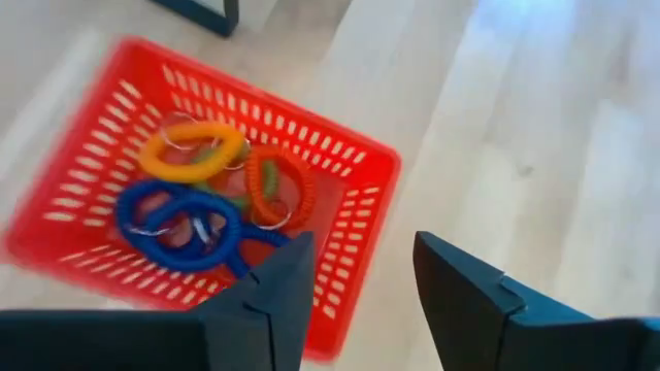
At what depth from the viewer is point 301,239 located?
0.096 m

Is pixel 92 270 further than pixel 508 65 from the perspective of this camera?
No

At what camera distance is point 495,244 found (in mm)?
248

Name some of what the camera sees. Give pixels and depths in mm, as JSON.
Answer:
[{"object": "red tray", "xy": [351, 169], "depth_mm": 207}]

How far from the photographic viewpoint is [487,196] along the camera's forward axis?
0.253 m

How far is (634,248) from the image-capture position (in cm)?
27.6

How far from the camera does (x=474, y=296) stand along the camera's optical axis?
6.6 centimetres

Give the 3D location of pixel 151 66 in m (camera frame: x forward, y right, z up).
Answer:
(0.169, -0.093, 0.062)

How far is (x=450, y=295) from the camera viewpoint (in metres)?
0.077

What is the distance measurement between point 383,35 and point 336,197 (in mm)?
132

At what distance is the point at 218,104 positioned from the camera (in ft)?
0.613

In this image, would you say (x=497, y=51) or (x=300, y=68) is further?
(x=497, y=51)

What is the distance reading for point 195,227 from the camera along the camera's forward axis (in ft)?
0.625

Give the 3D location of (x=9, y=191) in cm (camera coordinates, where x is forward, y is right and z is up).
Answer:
(18.6, -18.2, -0.1)

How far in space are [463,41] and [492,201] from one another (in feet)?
0.433

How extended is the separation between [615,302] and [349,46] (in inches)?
11.41

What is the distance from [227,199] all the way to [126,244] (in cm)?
6.0
